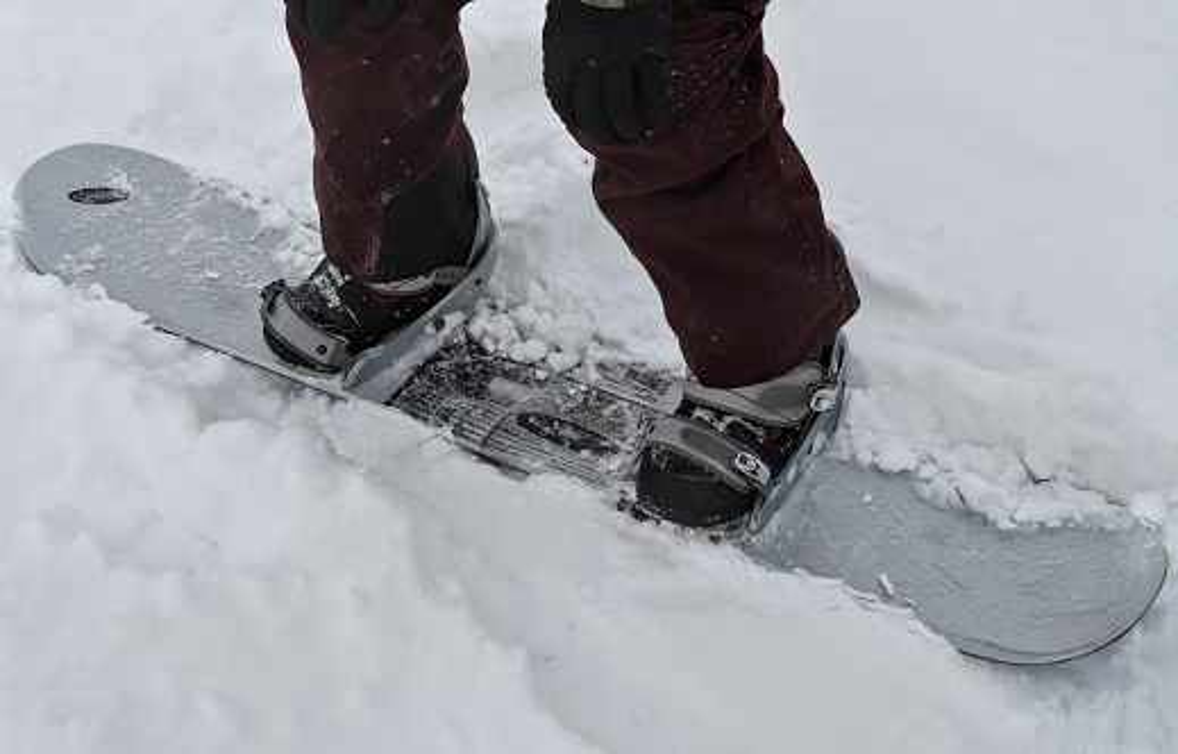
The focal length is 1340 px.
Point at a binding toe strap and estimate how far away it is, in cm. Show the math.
Pixel: (711, 453)
Edge pixels: (657, 423), (770, 484)
Size in the image = √((770 - 657)² + (484 - 423)²) = 128 px
Actual size ≈ 14.1 cm
Depth = focal length × actual size / size in the image = 1340 × 14.1 / 128 = 147.6 cm
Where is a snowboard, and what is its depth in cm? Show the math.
Pixel: (579, 419)
Edge pixels: (17, 191), (1124, 627)
Size in the image = √((1124 - 17)² + (627 - 191)²) = 1190 px
Actual size ≈ 142.8 cm
Depth = focal length × actual size / size in the image = 1340 × 142.8 / 1190 = 160.8 cm
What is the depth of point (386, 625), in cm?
125.3
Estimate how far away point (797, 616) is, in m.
1.38
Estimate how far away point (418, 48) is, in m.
1.51
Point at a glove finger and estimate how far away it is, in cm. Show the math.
Pixel: (623, 103)
Edge pixels: (613, 66), (632, 139)
Size in the image = √((632 - 613)² + (139 - 66)²) = 75 px
Actual size ≈ 7.1 cm
Depth = focal length × actual size / size in the image = 1340 × 7.1 / 75 = 126.9 cm
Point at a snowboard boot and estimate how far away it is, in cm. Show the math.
Pixel: (400, 266)
Edge pixels: (282, 359), (480, 191)
Size in the image = √((480 - 282)² + (359 - 191)²) = 260 px
Actual size ≈ 32.1 cm
Depth = focal length × actual size / size in the image = 1340 × 32.1 / 260 = 165.4 cm
